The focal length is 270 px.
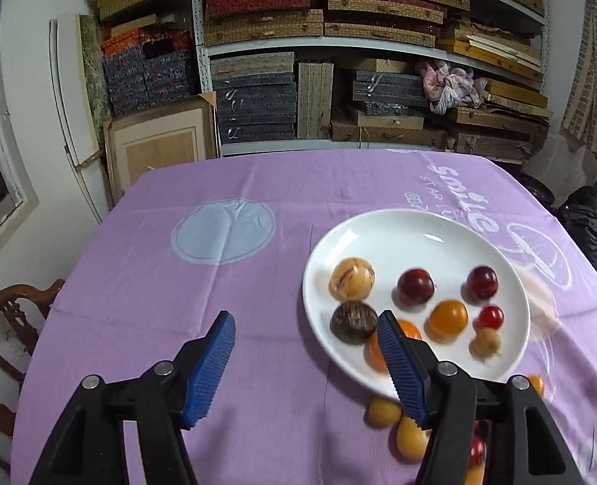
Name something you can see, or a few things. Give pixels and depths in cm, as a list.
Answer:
- purple worktop (262,386): 21.6 cm

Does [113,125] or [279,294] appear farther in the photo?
[113,125]

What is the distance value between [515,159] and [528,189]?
7.61 inches

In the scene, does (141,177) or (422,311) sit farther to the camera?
(141,177)

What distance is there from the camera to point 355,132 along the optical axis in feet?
4.010

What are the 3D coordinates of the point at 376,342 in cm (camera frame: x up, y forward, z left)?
(-8.3, 20.7, -6.5)

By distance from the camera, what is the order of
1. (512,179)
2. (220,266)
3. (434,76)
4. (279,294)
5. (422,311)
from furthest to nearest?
(434,76)
(512,179)
(220,266)
(279,294)
(422,311)

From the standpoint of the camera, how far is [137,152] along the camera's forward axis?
112.7 cm

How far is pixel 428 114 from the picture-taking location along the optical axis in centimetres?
114.8

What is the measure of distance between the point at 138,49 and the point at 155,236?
1277 mm

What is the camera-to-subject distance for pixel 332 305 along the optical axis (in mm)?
267

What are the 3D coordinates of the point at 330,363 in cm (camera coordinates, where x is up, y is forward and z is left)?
(-11.2, 23.1, -2.9)

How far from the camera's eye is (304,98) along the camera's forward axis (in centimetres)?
115.8

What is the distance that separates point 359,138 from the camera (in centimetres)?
123.1

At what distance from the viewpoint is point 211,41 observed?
0.918 meters

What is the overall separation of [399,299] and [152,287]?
0.984 ft

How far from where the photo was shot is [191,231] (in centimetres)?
39.4

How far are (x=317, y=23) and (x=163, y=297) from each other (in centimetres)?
119.6
